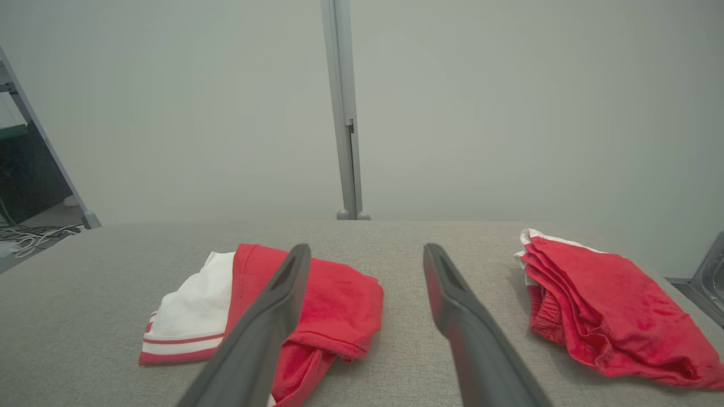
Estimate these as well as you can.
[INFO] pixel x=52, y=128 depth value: 0.843 metres
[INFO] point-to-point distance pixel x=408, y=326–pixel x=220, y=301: 0.193 metres
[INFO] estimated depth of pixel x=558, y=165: 0.669 metres
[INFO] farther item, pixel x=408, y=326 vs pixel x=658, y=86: pixel x=658, y=86
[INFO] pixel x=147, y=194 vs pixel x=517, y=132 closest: pixel x=517, y=132
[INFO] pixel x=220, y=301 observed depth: 0.283 metres
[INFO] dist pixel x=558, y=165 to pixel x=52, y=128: 1.480 metres
